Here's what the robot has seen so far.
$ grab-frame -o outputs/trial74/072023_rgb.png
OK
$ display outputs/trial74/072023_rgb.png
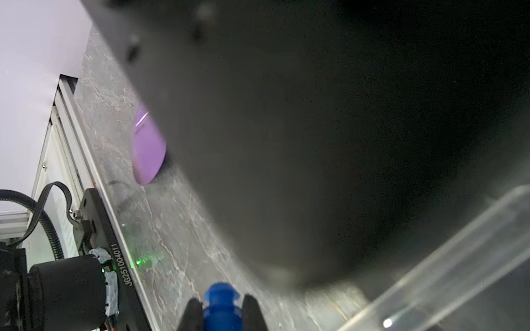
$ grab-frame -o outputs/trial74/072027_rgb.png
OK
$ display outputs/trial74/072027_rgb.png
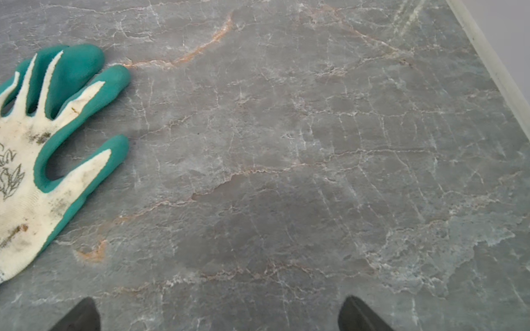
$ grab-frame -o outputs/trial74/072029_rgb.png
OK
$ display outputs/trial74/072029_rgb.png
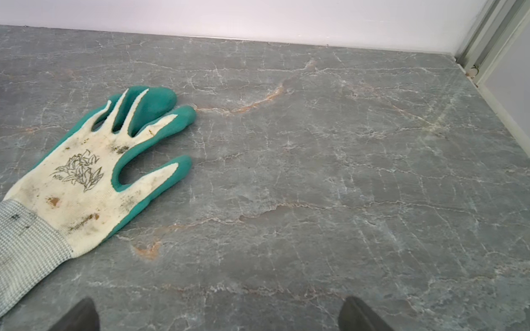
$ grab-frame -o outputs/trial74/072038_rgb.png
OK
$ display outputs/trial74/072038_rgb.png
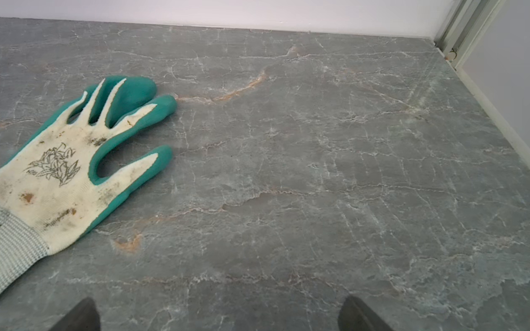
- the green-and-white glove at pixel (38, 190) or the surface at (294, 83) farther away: surface at (294, 83)
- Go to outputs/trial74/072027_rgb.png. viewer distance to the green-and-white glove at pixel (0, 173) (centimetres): 15.5
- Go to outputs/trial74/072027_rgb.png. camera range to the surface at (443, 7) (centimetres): 30.6
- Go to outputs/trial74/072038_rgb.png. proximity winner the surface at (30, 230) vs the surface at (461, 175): surface at (30, 230)
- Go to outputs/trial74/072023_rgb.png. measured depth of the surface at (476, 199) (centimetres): 10.4
